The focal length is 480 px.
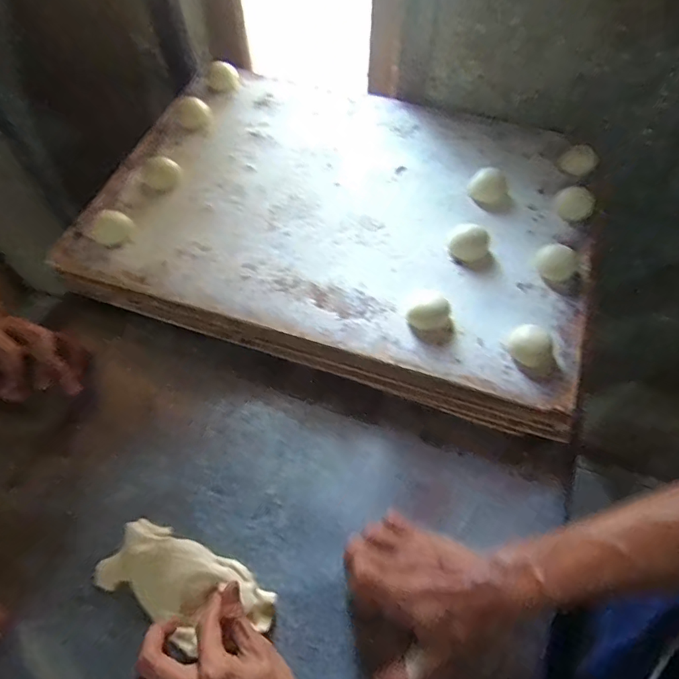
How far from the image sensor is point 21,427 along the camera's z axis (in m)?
0.526

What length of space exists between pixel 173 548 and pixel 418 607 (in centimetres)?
22.0

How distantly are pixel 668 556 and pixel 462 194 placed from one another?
1.447 ft

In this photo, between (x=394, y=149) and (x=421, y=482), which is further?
(x=394, y=149)

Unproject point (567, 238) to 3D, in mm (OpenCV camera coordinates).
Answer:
(273, -121, 574)

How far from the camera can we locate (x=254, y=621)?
0.405 m

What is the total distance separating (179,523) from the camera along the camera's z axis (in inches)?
18.29

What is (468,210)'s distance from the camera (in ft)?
1.944

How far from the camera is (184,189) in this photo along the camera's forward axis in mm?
625

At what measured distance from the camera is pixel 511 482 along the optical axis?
0.476 metres

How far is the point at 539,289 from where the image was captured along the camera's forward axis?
531 millimetres

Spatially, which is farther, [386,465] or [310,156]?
[310,156]

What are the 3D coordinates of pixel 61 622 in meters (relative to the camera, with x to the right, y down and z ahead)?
(-0.242, 0.247, 0.419)

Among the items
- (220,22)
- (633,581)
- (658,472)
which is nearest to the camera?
(633,581)

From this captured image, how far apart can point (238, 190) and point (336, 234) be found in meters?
0.151

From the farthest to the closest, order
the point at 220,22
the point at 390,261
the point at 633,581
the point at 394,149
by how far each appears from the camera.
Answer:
the point at 220,22 → the point at 394,149 → the point at 390,261 → the point at 633,581

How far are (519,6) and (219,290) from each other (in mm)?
520

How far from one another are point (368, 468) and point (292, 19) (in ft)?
2.557

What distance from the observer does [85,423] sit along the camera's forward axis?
1.710 feet

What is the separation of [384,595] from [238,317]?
11.81 inches

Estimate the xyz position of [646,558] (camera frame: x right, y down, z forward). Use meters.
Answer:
(0.221, 0.158, 0.346)

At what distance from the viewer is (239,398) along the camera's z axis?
1.717 feet

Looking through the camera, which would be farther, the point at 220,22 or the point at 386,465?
the point at 220,22
